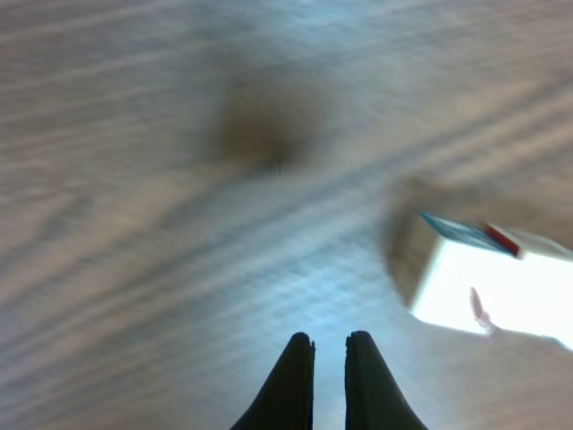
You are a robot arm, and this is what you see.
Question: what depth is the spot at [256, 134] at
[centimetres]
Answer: 13.7 cm.

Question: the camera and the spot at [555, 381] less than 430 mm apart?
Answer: Yep.

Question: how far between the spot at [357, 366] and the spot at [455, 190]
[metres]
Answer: 0.095 m.

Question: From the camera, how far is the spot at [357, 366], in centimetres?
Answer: 7.4 cm.

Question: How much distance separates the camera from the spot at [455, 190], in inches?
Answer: 5.7 in.

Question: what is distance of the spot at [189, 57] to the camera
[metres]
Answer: 0.129 m.

